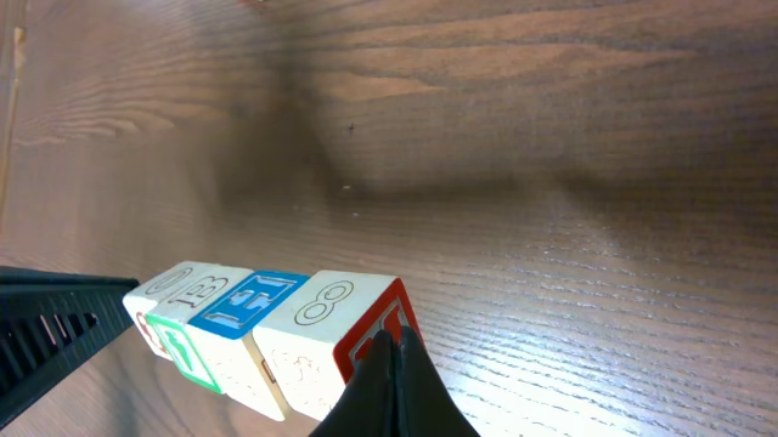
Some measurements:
Query: Along the gripper's forward direction, how far do the fingertips have left to the red-edged end block at (325, 307), in m? Number only.
Result: 0.013
Query: Horizontal and vertical move so the jaws point at the red-edged end block at (325, 307), in m? Number only. Positive means right and up.
Result: (-0.016, +0.006)
